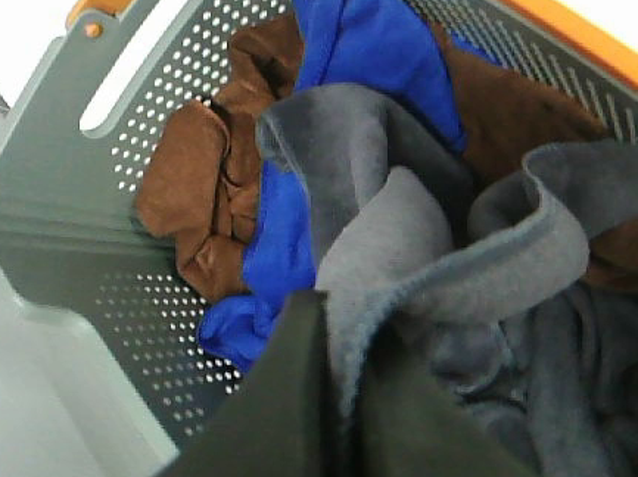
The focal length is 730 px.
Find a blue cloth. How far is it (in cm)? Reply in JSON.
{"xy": [366, 37], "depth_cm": 43.4}
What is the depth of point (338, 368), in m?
0.098
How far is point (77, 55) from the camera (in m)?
0.407
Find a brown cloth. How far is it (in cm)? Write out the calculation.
Pixel: (199, 198)
Opposite edges: (182, 277), (242, 30)
Span in pixels = √((242 - 182)² + (277 - 30)²) = 254 px
Actual span ≈ 17.0 cm
Depth = focal length · actual span / span in pixels = 730 · 17.0 / 254 = 48.9 cm
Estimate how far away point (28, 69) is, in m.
0.663
